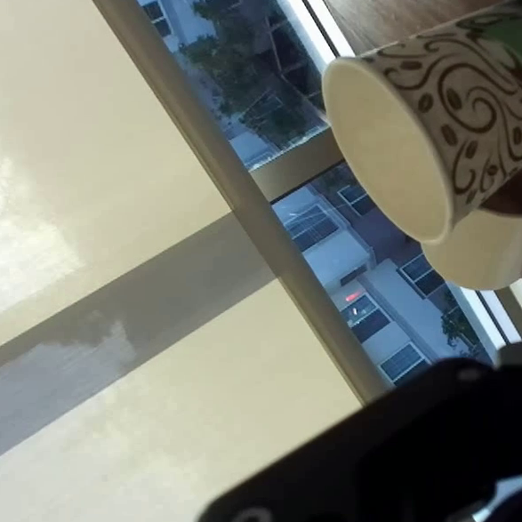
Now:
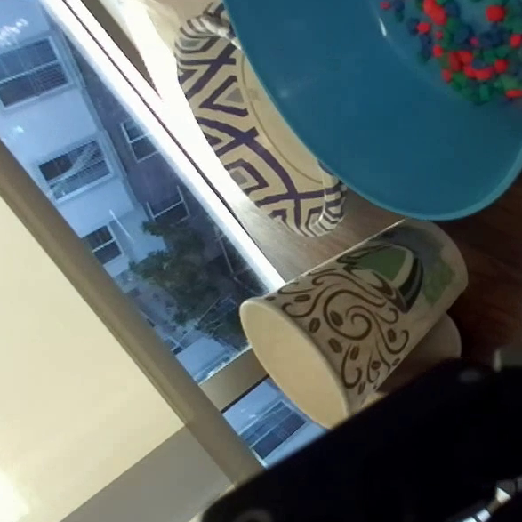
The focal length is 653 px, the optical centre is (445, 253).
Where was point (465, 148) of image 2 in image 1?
out of view
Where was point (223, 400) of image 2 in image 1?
[273, 192]
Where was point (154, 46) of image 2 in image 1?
out of view
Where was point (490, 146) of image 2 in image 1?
out of view
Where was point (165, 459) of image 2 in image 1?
[210, 243]
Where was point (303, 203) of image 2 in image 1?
out of view
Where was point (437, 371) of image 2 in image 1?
on the gripper
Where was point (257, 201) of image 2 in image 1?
out of view
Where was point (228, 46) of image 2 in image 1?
out of view
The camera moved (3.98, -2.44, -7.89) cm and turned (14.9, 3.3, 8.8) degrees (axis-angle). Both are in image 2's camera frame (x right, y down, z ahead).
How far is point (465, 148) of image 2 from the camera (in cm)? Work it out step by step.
Same point in image 1: out of view, so can't triangulate
Depth ≈ 29.5 cm
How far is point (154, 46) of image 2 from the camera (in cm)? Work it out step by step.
Same point in image 1: out of view, so can't triangulate
Depth ≈ 49.7 cm
